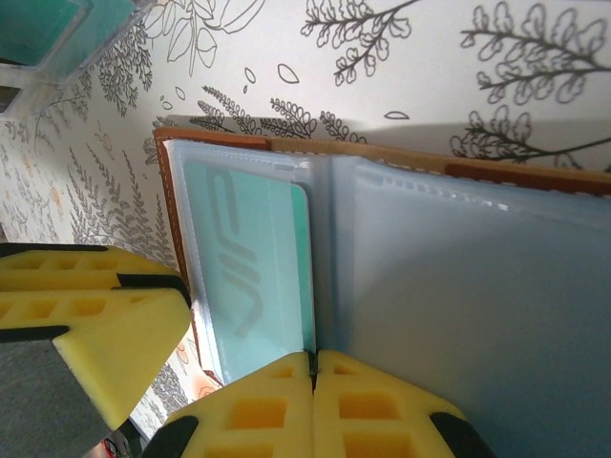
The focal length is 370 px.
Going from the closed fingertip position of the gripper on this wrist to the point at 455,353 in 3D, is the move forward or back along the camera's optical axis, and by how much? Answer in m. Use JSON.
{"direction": "back", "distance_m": 0.023}

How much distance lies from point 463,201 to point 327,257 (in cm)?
3.4

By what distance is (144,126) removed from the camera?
0.454 feet

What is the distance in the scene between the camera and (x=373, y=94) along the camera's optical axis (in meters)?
0.07

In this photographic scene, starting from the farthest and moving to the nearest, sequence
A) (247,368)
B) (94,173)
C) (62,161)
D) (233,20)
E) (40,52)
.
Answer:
1. (62,161)
2. (94,173)
3. (40,52)
4. (247,368)
5. (233,20)

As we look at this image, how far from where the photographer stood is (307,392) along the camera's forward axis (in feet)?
0.23

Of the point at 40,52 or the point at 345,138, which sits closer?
the point at 345,138

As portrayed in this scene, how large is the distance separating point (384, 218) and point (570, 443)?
4.9 centimetres

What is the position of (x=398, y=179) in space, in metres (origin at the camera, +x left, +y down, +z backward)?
(-0.017, -0.009, -0.069)

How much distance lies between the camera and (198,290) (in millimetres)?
134

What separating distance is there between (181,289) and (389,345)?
0.08 meters

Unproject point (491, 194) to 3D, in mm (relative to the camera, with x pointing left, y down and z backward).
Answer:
(-29, -6, -59)

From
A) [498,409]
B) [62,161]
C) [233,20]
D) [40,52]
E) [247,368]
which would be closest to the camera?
[498,409]

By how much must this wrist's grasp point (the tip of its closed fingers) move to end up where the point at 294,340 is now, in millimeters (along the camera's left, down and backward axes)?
(5, -6, -6)

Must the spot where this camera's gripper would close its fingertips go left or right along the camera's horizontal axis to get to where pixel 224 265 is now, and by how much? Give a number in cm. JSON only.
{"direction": "left", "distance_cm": 2.7}

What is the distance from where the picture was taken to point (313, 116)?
8.4cm

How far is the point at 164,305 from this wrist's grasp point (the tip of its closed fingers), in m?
0.06

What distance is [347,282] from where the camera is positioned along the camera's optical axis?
0.278 ft

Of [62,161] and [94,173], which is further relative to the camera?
[62,161]

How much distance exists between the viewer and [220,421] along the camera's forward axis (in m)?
0.06

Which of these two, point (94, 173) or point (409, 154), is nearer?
point (409, 154)

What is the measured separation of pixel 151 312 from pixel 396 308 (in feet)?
0.26

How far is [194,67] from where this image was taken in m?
0.11

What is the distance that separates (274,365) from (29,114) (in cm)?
24.1

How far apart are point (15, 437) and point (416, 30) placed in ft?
0.44

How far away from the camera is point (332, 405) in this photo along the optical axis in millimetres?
66

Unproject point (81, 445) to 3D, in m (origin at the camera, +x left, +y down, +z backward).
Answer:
(0.064, 0.061, -0.105)
